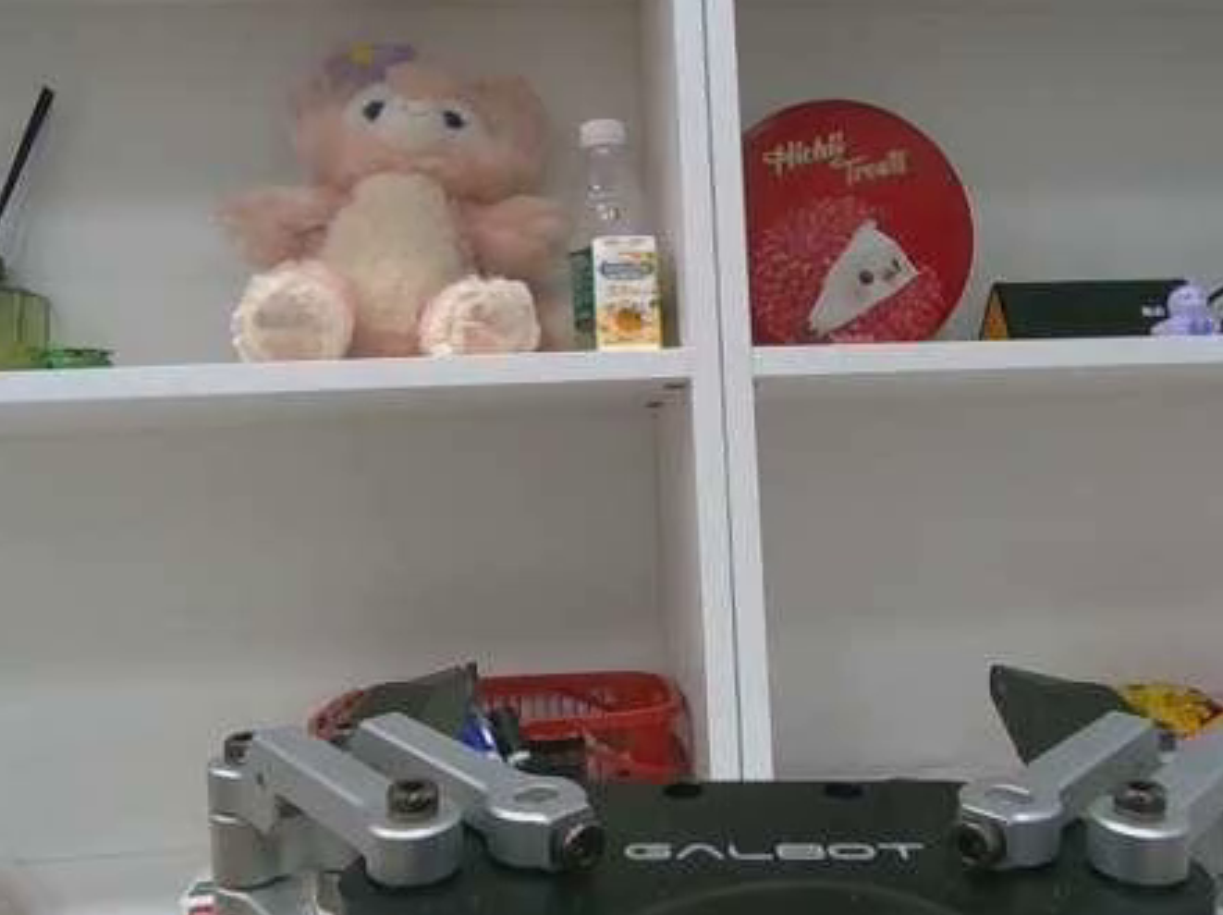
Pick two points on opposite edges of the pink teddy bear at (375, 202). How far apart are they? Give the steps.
Actual span ~ 20.8 cm
Edge pixels: (225, 208), (533, 196)
Span in pixels = sqrt((533 - 225)**2 + (208 - 196)**2) = 308 px
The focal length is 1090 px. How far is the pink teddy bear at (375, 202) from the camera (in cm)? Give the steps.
Distance = focal length * actual span / span in pixels = 1090 * 20.8 / 308 = 73.6 cm
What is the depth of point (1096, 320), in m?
0.832
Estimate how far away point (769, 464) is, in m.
0.887
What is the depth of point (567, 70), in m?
0.880
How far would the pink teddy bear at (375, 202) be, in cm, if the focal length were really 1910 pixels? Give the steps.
Distance = focal length * actual span / span in pixels = 1910 * 20.8 / 308 = 129.0 cm
